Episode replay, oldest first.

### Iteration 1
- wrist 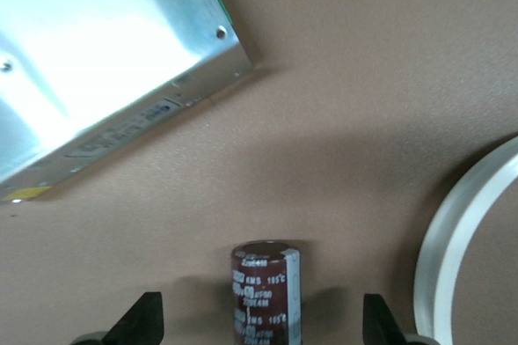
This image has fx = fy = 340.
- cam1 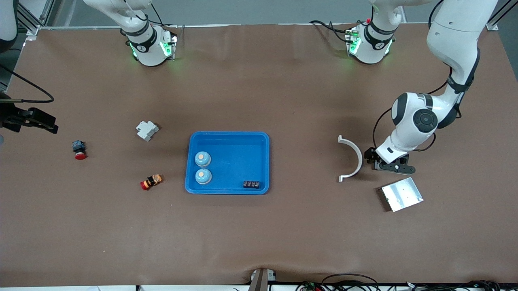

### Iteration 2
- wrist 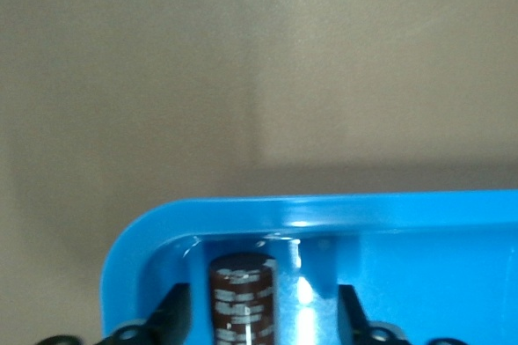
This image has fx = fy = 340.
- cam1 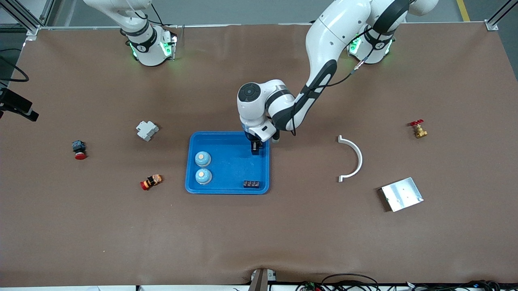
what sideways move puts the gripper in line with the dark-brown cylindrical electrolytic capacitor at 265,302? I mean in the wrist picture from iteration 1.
0.1 inches right, roughly.
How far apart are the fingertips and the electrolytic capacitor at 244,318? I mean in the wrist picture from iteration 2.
About 1.5 inches from the electrolytic capacitor at 244,318.
